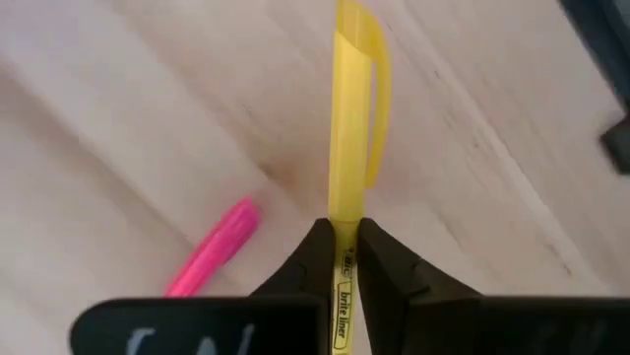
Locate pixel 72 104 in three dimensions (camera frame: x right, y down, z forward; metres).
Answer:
(-0.099, -0.031, 0.128)

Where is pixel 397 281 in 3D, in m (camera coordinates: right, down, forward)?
(0.016, 0.021, 0.065)

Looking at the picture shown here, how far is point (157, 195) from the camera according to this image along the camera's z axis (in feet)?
0.451

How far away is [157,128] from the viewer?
13.3 centimetres

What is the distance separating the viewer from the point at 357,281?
0.096 meters

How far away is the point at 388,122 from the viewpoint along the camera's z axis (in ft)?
0.466

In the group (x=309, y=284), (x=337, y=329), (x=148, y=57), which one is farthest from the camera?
(x=148, y=57)

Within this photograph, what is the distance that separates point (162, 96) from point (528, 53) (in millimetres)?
162

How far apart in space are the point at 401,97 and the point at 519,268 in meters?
0.108

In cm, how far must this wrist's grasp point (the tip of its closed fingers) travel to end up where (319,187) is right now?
3.9

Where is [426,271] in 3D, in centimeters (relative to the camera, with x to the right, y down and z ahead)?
(2.4, 2.0, 6.9)

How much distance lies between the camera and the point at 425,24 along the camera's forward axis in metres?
0.137

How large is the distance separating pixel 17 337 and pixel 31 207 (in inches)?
2.41

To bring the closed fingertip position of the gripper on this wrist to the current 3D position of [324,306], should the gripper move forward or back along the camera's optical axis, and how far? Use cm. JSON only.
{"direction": "back", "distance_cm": 6.5}

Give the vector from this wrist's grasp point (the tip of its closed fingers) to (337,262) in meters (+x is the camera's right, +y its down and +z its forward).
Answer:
(-0.004, 0.006, -0.011)

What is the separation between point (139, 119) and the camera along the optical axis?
13.2 cm

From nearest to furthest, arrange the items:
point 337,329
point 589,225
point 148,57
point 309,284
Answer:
1. point 309,284
2. point 337,329
3. point 148,57
4. point 589,225

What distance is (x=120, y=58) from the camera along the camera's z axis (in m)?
0.127

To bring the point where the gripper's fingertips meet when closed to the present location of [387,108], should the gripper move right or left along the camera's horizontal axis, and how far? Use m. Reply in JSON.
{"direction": "right", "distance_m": 0.020}

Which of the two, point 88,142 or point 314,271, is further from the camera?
point 88,142

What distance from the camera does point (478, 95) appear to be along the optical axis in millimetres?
145

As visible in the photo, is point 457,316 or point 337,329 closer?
point 457,316

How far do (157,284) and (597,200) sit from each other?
0.219 meters

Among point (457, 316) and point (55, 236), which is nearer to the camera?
point (457, 316)

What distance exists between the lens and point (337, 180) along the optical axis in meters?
0.094

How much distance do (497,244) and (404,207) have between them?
0.177ft

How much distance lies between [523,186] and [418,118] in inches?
2.53
